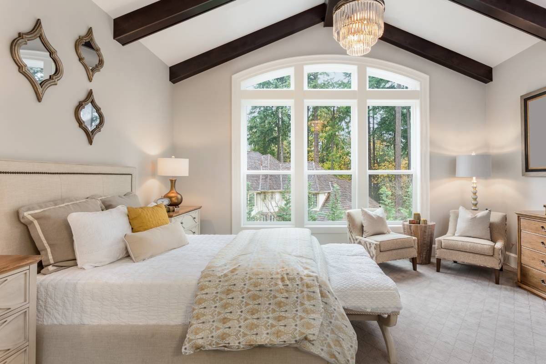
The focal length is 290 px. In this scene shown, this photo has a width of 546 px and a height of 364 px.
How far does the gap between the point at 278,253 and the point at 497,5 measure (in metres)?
3.26

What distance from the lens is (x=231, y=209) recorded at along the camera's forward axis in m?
4.40

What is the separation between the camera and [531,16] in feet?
9.68

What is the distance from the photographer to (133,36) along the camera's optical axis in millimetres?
2994

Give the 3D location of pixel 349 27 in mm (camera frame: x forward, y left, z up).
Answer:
(2221, -575, 1169)

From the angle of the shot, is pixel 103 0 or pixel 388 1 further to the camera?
pixel 388 1

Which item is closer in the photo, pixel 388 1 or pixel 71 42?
pixel 71 42

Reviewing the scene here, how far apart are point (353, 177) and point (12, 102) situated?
3.94 m

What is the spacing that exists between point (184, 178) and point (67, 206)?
96.2 inches

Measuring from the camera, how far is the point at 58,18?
223cm

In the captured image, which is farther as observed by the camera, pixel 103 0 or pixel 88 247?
pixel 103 0

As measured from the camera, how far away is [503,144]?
13.2 feet

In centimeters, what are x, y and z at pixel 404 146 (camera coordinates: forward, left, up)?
(455, -203, 55)

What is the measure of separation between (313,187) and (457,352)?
280 centimetres

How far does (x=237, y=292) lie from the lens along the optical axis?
1610 mm

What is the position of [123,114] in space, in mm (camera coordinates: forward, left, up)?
(3064, 1561, 703)

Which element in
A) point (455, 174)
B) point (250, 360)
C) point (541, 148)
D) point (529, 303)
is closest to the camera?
point (250, 360)

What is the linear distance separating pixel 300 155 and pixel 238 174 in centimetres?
98

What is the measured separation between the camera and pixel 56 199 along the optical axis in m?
2.10

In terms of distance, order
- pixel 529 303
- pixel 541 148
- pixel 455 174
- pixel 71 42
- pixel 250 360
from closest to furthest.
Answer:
pixel 250 360, pixel 71 42, pixel 529 303, pixel 541 148, pixel 455 174

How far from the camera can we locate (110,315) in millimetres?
1641

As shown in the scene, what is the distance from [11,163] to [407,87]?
4758 millimetres

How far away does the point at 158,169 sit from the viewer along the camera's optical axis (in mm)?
3516
